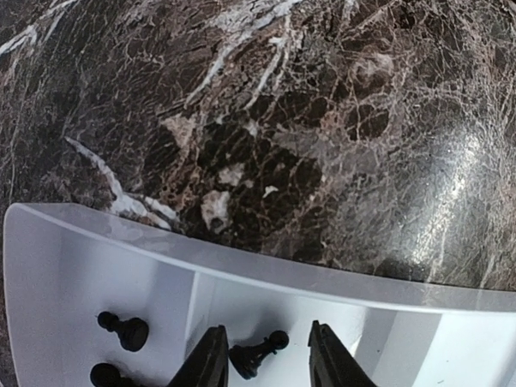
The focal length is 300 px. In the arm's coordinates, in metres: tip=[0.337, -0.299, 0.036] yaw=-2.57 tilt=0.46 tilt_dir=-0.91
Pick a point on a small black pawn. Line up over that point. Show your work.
Small black pawn: pixel (133, 331)
Spot straight below the gripper: (270, 317)
Offset right in the image ≈ -0.057 m
Offset up in the image ≈ -0.006 m
Image right, in the arm's axes = (cos(yaw), sin(yaw)) = (cos(-2.57), sin(-2.57)) = (-0.841, -0.541)
Image up, in the arm's axes = (-sin(yaw), cos(yaw)) = (0.541, -0.841)
Move = offset right × image right + offset up × image up = -0.057 × (-0.841, -0.541) + (-0.006) × (0.541, -0.841) = (0.045, 0.036) m
Goal = tip + move = (0.337, -0.299) + (0.045, 0.036) = (0.382, -0.263) m
Distance to move = √(0.045² + 0.036²) = 0.058 m
Lined up before moving (within 0.02 m)? 0.058 ≥ 0.02, so no
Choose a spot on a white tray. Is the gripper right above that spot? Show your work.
White tray: pixel (79, 262)
Spot straight below the gripper: (270, 317)
Offset right in the image ≈ -0.088 m
Offset up in the image ≈ 0.020 m
Image right, in the arm's axes = (cos(yaw), sin(yaw)) = (cos(-2.57), sin(-2.57)) = (-0.841, -0.541)
Image up, in the arm's axes = (-sin(yaw), cos(yaw)) = (0.541, -0.841)
Move = offset right × image right + offset up × image up = -0.088 × (-0.841, -0.541) + 0.020 × (0.541, -0.841) = (0.085, 0.031) m
Goal = tip + move = (0.337, -0.299) + (0.085, 0.031) = (0.422, -0.268) m
Distance to move = √(0.085² + 0.031²) = 0.090 m
Lined up (within 0.02 m)? 0.090 ≥ 0.02, so no
